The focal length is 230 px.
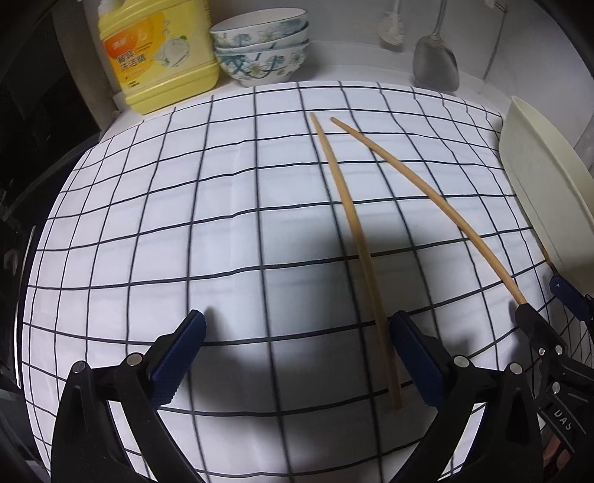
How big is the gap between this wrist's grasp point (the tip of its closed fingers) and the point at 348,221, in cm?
6.1

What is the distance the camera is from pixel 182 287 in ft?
0.398

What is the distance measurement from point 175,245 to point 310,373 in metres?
0.112

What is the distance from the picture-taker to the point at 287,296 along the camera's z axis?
11.8 centimetres

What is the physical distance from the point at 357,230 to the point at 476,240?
9.8 centimetres

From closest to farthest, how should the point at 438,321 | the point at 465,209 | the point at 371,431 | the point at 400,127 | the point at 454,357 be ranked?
the point at 454,357
the point at 371,431
the point at 438,321
the point at 465,209
the point at 400,127

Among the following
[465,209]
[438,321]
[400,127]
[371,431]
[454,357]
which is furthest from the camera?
[400,127]

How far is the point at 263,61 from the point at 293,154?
134 mm

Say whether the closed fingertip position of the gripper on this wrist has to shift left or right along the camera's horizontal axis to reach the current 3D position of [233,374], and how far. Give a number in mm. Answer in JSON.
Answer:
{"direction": "left", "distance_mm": 32}

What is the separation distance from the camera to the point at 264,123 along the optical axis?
0.611 feet

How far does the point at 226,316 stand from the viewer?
114 millimetres

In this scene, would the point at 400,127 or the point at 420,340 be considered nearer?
the point at 420,340

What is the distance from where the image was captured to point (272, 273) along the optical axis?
0.407 ft

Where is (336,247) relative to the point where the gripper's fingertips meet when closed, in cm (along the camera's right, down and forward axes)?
(2.3, -3.6, 0.1)

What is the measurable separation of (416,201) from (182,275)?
0.544 ft

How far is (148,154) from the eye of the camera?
17.5cm

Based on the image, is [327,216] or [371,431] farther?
[327,216]

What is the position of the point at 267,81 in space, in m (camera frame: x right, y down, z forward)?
(-0.036, -0.199, 0.217)

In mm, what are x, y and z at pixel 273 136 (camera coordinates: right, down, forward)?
(-21, -96, 178)

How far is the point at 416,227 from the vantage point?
13.7 centimetres

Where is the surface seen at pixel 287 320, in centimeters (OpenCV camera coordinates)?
(-0.5, 3.7, 11.2)

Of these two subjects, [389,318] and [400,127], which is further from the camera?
[400,127]

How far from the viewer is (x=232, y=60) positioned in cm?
18.1

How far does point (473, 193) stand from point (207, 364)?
236 mm

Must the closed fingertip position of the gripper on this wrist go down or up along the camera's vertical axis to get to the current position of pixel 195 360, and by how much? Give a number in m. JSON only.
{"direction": "down", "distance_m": 0.025}

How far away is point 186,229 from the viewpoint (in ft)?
0.456

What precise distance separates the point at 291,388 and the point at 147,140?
10.02 inches
